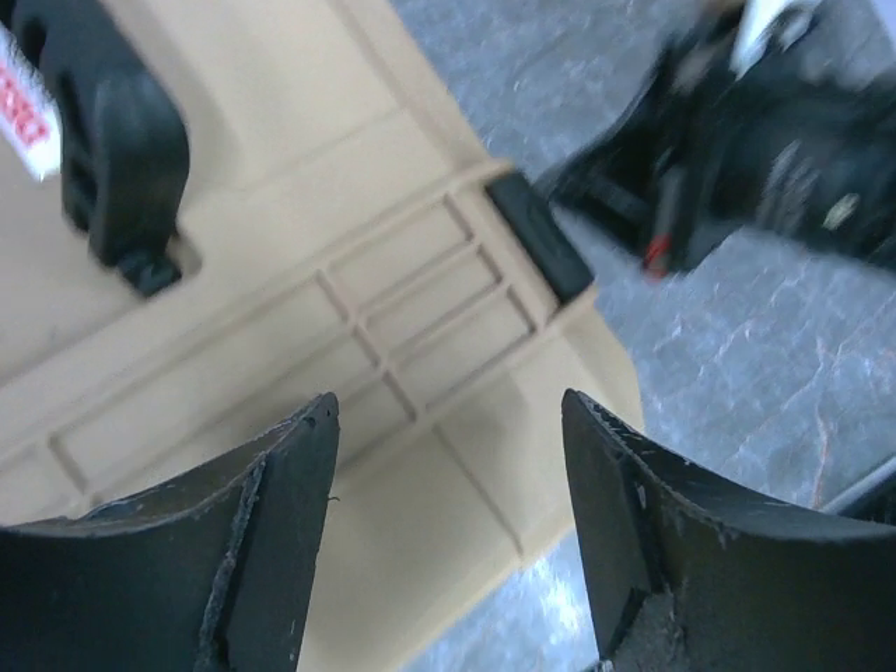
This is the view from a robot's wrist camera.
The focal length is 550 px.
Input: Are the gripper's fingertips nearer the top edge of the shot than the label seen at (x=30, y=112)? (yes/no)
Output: No
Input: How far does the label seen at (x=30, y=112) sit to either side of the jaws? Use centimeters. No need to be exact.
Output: Left 13 centimeters
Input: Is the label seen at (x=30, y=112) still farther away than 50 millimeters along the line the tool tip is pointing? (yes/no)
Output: Yes
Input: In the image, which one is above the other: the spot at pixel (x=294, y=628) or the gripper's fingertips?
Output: The gripper's fingertips
